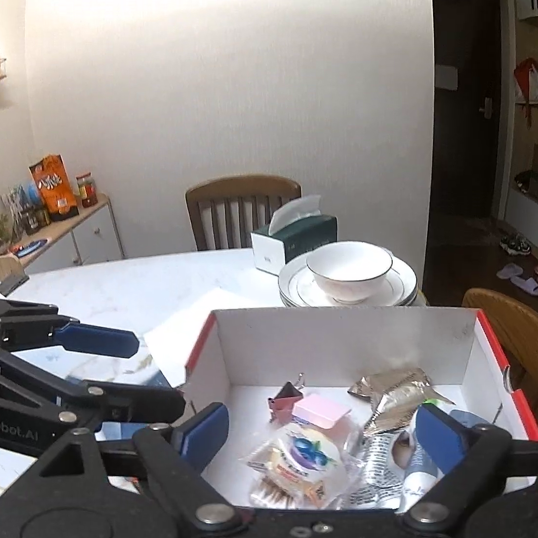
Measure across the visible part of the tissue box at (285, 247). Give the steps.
True size: about 16.1 cm
Edges: (254, 254), (337, 236)
Size in the image = sqrt((337 - 254)^2 + (254 - 236)^2) = 85 px
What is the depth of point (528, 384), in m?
0.482
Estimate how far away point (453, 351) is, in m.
0.377
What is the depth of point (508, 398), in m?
0.263
